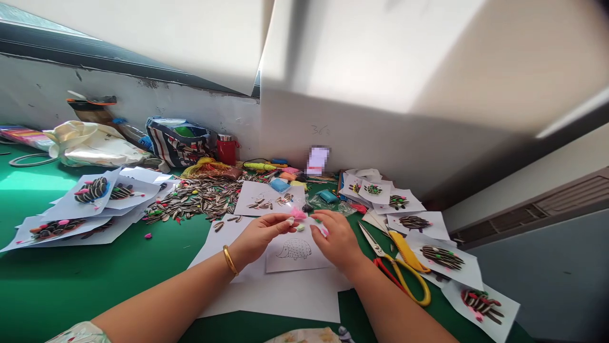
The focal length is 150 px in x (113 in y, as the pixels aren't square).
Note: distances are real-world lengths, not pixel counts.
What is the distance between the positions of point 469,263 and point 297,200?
1.518 ft

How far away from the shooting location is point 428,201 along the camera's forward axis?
78.8 cm

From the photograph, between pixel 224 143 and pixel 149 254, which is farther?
pixel 224 143

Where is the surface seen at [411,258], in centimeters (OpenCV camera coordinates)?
(28.3, 28.1, 38.0)

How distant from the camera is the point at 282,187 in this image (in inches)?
20.53

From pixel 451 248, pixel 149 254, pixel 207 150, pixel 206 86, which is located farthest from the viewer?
pixel 207 150

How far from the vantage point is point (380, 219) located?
18.89 inches

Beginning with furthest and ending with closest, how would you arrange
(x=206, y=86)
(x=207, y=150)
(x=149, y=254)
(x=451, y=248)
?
(x=207, y=150), (x=206, y=86), (x=451, y=248), (x=149, y=254)

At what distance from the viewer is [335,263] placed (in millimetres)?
280

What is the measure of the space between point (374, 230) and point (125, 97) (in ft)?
3.159

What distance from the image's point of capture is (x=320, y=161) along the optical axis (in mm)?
639

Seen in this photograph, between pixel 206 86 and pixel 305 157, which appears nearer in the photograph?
pixel 206 86

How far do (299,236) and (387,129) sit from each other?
21.54 inches

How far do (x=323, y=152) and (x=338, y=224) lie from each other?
410 millimetres

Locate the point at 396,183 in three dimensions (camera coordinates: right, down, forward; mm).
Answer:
(449, 56, 697)

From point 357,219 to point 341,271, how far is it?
0.233 m

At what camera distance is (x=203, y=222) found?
1.285ft

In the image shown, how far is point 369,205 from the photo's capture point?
0.524 meters

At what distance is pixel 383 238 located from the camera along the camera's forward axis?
43.1 centimetres

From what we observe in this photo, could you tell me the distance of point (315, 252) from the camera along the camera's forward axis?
362 millimetres

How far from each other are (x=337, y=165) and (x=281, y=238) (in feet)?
1.474

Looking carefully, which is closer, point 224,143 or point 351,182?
point 224,143

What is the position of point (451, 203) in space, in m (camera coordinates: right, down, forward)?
(0.795, 0.202, 0.786)
